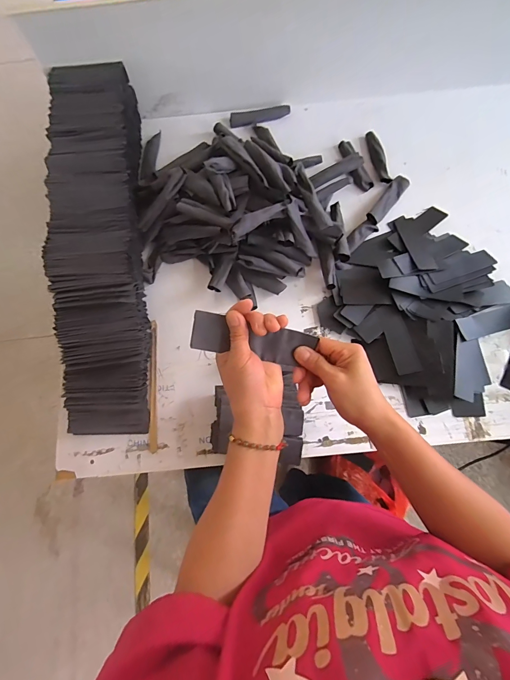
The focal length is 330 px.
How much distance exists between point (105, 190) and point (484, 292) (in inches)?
32.18

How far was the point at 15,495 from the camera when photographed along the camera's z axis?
156.8cm

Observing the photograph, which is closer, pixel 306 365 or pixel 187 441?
pixel 306 365

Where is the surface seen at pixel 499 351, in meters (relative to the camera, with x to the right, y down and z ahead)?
(0.515, 0.025, 0.693)

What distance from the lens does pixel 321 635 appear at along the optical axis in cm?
23.3

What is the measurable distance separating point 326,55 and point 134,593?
6.104 ft

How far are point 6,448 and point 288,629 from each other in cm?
188.1

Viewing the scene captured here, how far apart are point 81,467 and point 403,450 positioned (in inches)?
23.55

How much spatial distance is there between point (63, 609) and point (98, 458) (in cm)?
114.1

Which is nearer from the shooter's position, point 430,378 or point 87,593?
point 430,378

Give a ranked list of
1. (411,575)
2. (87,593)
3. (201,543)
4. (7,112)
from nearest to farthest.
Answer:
(411,575) < (201,543) < (87,593) < (7,112)

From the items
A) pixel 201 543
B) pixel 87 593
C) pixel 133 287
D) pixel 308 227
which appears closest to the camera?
pixel 201 543

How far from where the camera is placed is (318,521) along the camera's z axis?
16.91 inches

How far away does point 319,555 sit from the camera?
33.3 cm

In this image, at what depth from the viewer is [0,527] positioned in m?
1.51

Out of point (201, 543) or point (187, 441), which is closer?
point (201, 543)

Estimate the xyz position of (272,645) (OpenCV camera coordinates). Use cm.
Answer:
(1.3, 22.2, 23.9)

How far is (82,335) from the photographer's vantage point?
24.89 inches

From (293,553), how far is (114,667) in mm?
188

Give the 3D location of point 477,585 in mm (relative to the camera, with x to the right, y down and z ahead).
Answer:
(179, 198, 266)

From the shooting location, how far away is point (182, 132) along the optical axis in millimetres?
830

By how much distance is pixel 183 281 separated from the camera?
75.4cm

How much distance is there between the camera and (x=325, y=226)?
0.68 m
